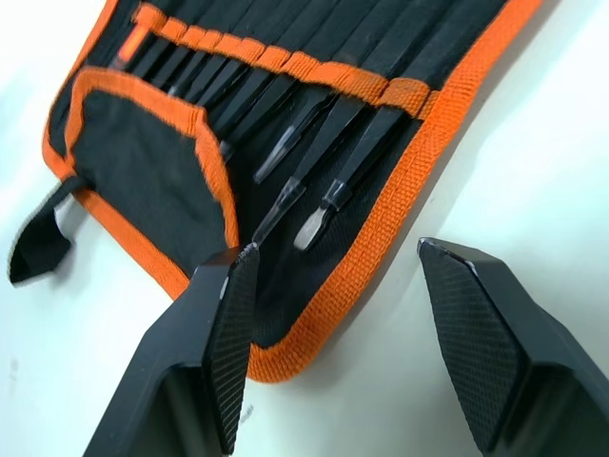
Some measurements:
How far does the camera sit from pixel column 434, row 227? Use a full sentence.
Along the camera's viewing axis, pixel column 434, row 227 is 102 millimeters out.
For pixel column 117, row 179 and pixel column 583, row 192, how much farther from the camera is the first? Use a full sentence.
Seen from the camera, pixel column 117, row 179 lies further off than pixel column 583, row 192 by about 68 millimeters.
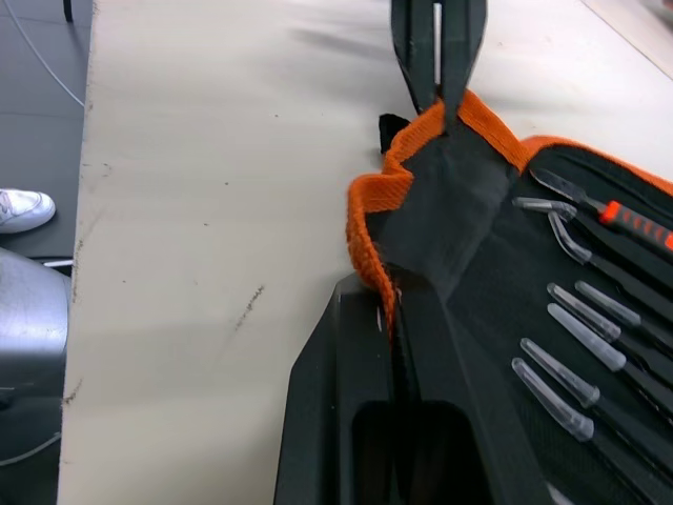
How far does the camera sit from pixel column 124, row 469? Use a full sentence.
Along the camera's viewing axis, pixel column 124, row 469 is 80 millimeters out.
